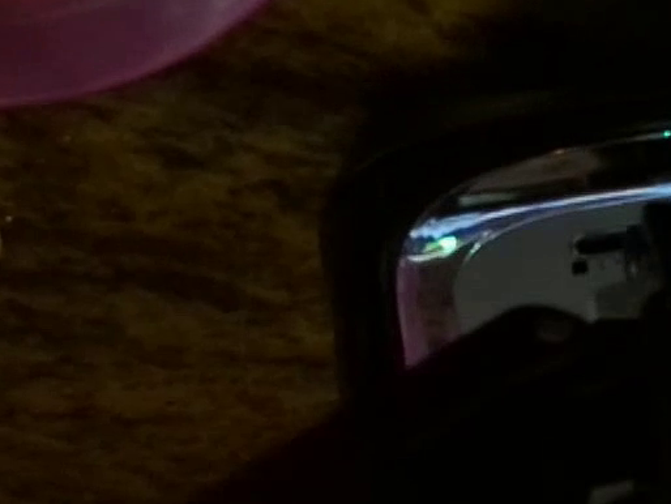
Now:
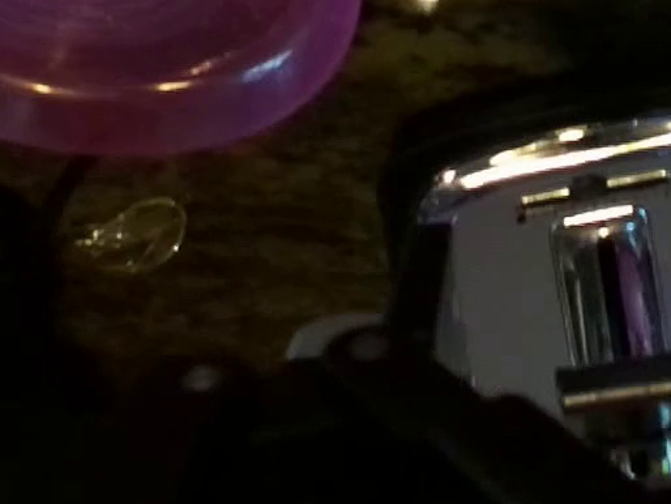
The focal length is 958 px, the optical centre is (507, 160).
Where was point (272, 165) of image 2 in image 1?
[152, 168]
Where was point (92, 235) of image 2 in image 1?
out of view
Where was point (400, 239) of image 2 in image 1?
[368, 293]
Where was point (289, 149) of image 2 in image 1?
[183, 143]
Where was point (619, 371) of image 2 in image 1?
out of view
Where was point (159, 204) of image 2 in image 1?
out of view
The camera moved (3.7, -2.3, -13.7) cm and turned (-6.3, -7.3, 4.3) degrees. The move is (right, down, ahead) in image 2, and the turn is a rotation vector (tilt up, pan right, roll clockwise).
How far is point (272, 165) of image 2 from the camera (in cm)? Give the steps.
In image 1: (152, 168)
Lens distortion: small
Corrected for the turn = (152, 168) rotated by (6.3, 7.3, -4.3) degrees = (282, 85)
Parallax in y = 85 − 165 = -80 px
Pixels from centre = 85 − 160 = -75 px
Depth = (focal length × move down − pixels from centre × move ahead) / parallax = (958 × (-2.3) − (-75) × (-13.7)) / (-80) = (-2203.4 − 1027.5) / (-80) = -3230.9 / (-80) = 40.4 cm
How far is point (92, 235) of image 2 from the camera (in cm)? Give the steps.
In image 1: out of view, so can't triangulate
Estimated depth ≈ 43.5 cm
